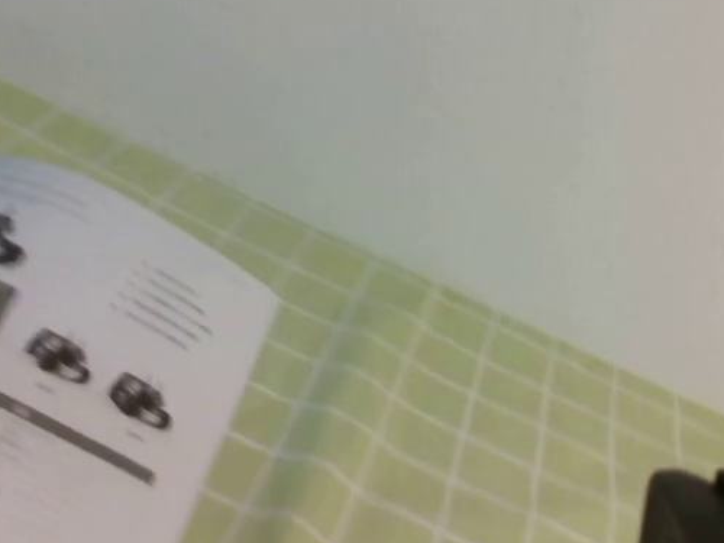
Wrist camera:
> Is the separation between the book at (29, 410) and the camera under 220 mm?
no
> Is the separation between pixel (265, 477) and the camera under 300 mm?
no
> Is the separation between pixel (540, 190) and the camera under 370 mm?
no
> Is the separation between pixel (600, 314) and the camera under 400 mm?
no
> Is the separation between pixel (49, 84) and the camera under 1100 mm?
yes
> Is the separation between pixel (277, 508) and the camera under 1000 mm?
yes
